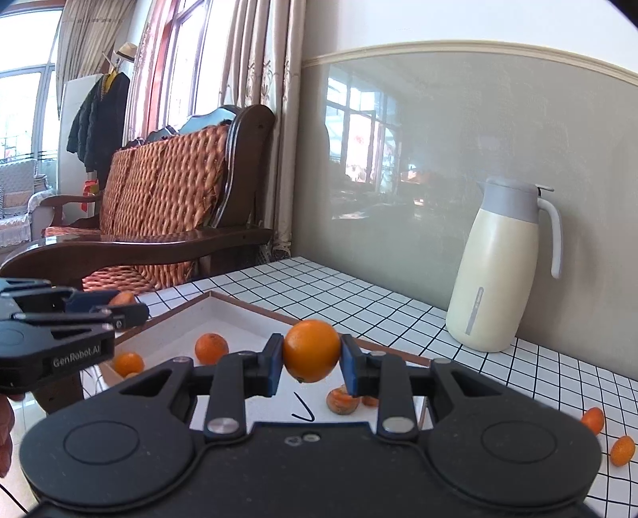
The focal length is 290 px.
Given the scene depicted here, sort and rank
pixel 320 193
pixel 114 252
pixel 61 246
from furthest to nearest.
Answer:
pixel 320 193
pixel 114 252
pixel 61 246

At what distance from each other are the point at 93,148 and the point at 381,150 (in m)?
2.24

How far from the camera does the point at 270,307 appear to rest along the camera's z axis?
20.35 inches

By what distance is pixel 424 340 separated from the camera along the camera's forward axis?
45.0 centimetres

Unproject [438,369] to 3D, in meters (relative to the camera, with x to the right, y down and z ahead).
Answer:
(0.039, 0.031, 0.082)

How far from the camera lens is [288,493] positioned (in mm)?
39

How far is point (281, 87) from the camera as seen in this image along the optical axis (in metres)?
0.71

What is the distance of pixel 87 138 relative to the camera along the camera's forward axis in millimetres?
1669

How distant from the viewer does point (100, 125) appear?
65.87 inches

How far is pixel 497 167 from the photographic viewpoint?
464 mm

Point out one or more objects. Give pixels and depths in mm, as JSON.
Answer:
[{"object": "orange", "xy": [312, 351], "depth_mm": 128}]

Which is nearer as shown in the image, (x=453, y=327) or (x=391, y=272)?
(x=453, y=327)

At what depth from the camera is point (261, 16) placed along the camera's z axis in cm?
66.5

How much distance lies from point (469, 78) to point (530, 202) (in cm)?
31.1

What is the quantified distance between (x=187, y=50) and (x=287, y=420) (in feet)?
7.09

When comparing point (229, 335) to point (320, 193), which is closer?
point (229, 335)

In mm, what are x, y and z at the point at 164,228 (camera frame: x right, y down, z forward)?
(-475, -137, 876)

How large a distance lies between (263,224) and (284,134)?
0.853ft
